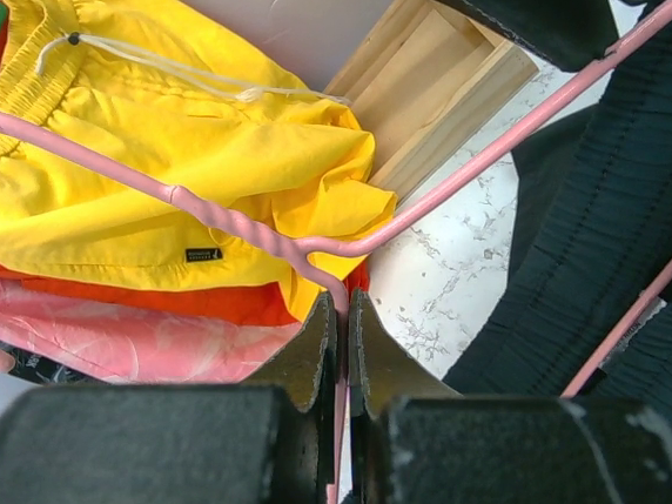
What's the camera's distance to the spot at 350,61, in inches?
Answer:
about 26.0 in
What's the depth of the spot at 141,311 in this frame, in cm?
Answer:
about 50.1 cm
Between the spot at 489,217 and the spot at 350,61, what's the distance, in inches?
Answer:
about 13.2 in
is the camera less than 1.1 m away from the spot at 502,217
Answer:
yep
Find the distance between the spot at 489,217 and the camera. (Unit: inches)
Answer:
about 18.6 in
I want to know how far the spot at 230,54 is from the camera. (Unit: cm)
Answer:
about 58.3 cm
